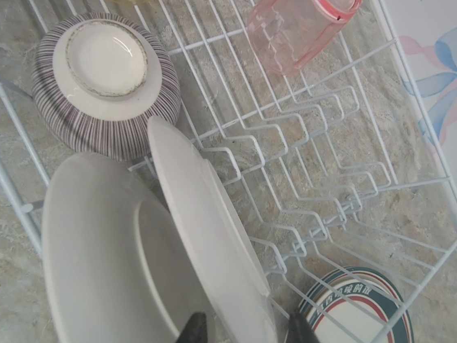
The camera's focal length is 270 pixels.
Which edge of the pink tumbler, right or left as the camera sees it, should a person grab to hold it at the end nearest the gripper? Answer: left
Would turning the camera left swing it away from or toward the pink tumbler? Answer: away from
